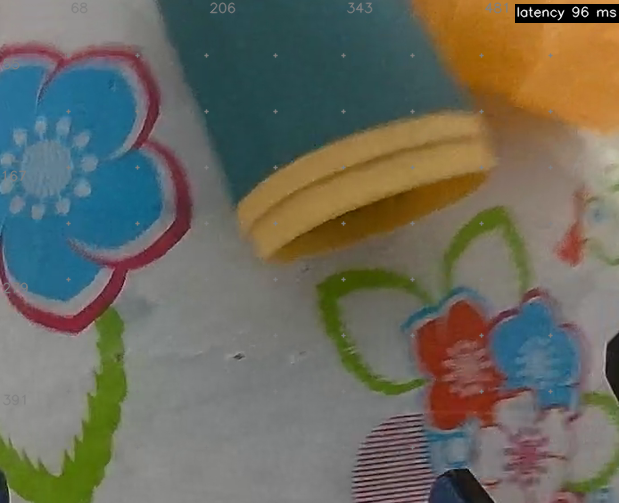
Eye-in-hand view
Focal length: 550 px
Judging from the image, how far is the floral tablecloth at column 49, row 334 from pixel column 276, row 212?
~7.8 cm

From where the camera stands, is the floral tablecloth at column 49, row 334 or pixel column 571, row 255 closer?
It's the floral tablecloth at column 49, row 334.

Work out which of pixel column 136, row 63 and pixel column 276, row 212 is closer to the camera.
Pixel column 276, row 212 is the nearer one.

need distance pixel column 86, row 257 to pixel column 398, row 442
Roughly 10.8 cm in a straight line.

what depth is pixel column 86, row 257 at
About 14.9 cm from the camera.

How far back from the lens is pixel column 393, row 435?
15.7 cm from the camera.

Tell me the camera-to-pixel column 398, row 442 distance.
Depth: 15.6 cm.

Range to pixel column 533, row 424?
I'd say 16.7 cm.

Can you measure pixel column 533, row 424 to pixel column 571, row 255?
Estimated: 6.0 cm.

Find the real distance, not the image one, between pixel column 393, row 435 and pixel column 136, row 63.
About 14.2 cm.

